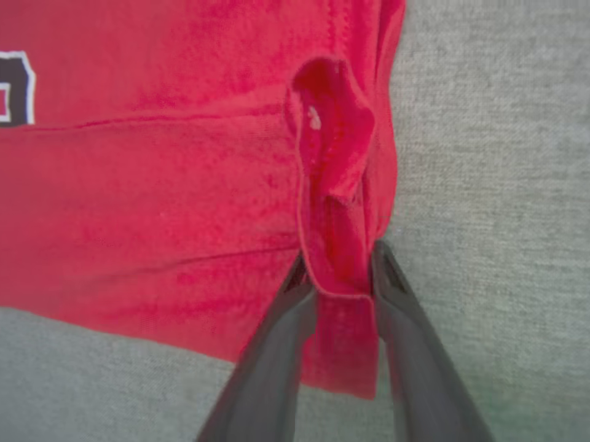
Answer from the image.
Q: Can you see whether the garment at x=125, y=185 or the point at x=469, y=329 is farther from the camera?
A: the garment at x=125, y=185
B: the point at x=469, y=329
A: A
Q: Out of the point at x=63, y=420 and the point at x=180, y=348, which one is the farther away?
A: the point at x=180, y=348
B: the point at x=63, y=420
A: B
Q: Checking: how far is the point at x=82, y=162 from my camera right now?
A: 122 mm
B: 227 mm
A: A
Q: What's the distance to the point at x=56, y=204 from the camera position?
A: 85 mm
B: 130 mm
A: B
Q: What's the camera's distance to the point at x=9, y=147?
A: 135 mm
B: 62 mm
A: A
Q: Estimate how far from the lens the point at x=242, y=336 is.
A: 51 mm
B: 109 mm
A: B
